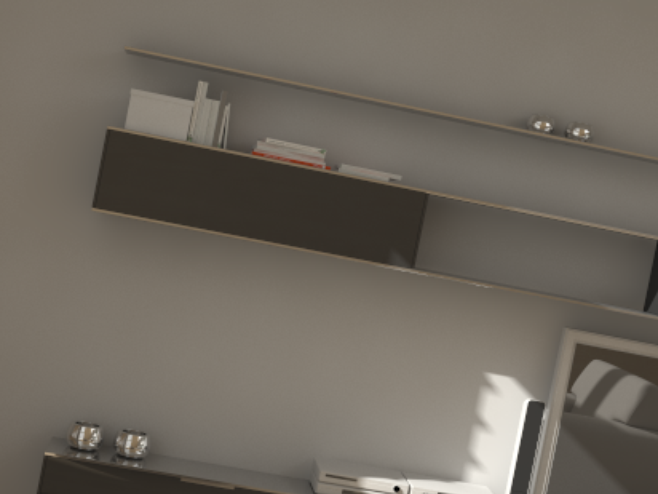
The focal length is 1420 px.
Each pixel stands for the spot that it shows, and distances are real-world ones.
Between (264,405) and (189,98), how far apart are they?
48.1 inches

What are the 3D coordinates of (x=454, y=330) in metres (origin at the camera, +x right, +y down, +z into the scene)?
(0.50, 0.33, 5.59)

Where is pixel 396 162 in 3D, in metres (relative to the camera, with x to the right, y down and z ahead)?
(0.27, -0.33, 5.53)

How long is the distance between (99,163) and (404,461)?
1661 millimetres

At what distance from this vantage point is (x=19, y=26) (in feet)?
17.6

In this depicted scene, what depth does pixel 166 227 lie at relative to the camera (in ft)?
17.9

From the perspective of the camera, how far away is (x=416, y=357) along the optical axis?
5.58 metres

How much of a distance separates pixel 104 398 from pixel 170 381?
26 cm

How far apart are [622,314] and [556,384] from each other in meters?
0.40

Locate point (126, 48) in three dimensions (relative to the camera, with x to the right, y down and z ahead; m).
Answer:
(-0.74, -0.73, 5.21)

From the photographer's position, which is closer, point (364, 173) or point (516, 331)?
point (364, 173)

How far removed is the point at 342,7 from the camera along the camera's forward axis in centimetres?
548

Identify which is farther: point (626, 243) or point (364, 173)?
point (626, 243)

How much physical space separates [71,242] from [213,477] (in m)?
1.04

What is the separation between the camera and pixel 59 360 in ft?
17.9

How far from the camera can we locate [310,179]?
5205 mm

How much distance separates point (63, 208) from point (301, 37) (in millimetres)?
1120

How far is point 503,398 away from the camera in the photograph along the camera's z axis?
5628 mm

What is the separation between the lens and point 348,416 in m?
5.57

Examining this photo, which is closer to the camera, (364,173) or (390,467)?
(364,173)

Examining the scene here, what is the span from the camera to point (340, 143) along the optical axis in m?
5.51
